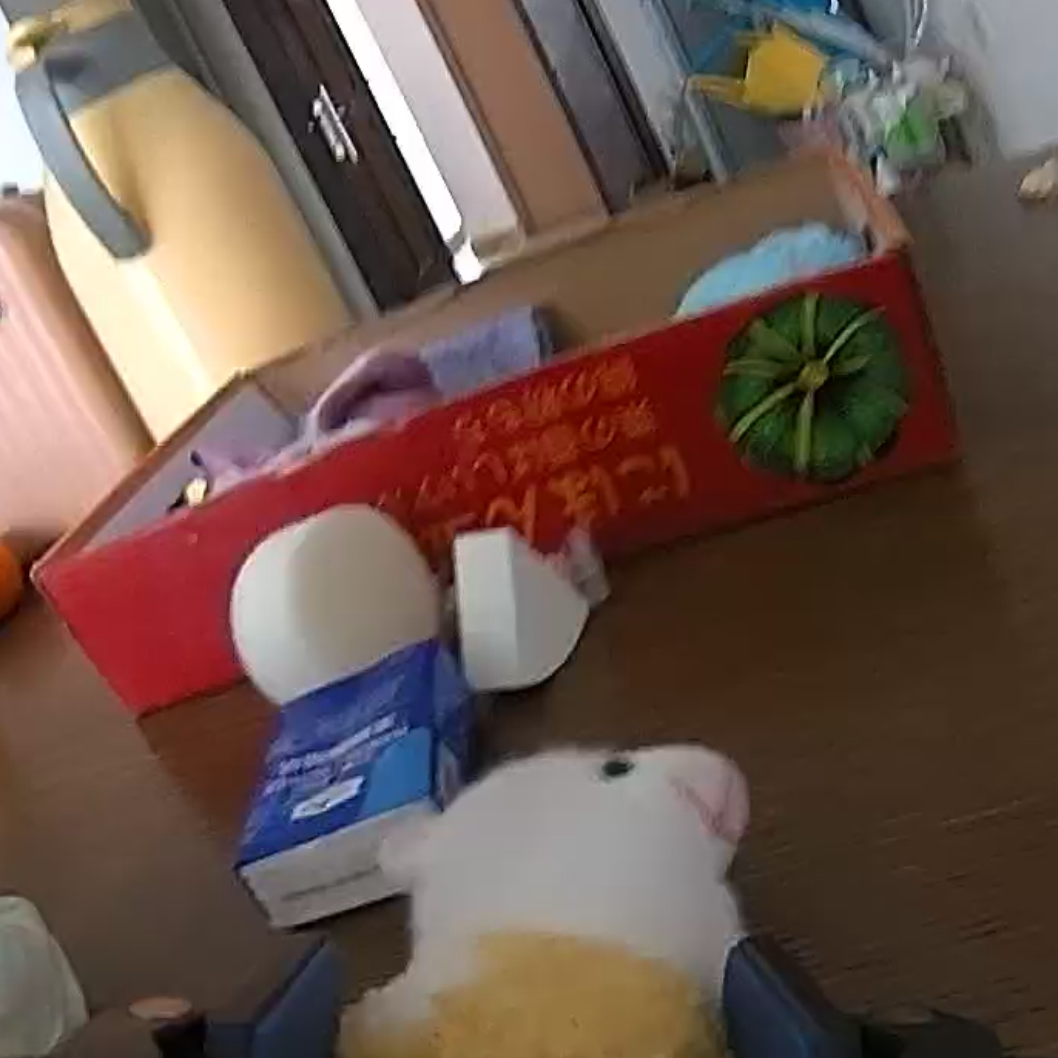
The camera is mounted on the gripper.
Moving sideways, through which edge could the blue tissue pack leave the frame after the shorter trip: right or left?
Answer: left
Lowering the maximum range of a depth filter until one of the yellow-and-white plush hamster toy or the smaller white block at (514, 608) is dropped, which goes first?
Answer: the smaller white block
Would a gripper entering from the left border of the photo reach the white foam roll sooner than one entering from the right border?
Answer: yes
If the arm reached for the image centre instead of the white foam roll, which way would it need to shift to reach the white foam roll, right or left?
Answer: left
To pan the camera from the blue tissue pack toward the yellow-and-white plush hamster toy, which way should it turn, left or right?
Answer: right
If you slide a sheet of paper up over the printed photo from its bottom edge, which of the smaller white block at (514, 608) or the yellow-and-white plush hamster toy gets hidden first?
Answer: the yellow-and-white plush hamster toy
